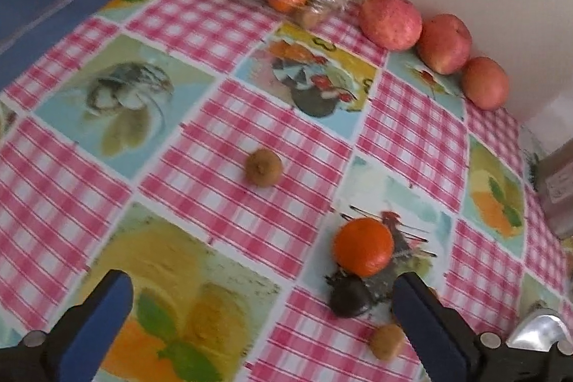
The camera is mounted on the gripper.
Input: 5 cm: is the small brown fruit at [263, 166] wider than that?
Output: No
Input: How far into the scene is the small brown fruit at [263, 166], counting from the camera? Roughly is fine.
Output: Approximately 20 cm
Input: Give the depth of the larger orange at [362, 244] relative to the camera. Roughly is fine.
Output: Approximately 18 cm
